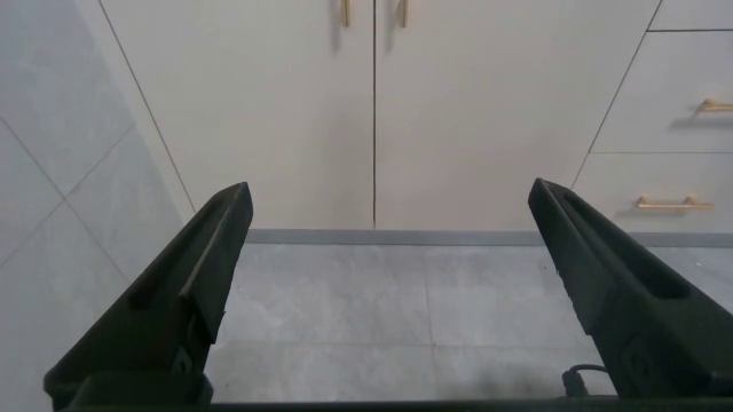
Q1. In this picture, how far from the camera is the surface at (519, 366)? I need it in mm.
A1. I'd say 778 millimetres.

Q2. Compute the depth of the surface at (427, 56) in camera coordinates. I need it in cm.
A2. About 59.6 centimetres.

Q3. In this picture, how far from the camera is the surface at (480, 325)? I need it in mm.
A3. Maybe 843 millimetres.

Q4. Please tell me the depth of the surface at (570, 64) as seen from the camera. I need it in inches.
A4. 23.7 inches.

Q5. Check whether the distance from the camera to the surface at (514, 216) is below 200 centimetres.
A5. Yes

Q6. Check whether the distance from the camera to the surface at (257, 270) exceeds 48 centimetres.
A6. Yes

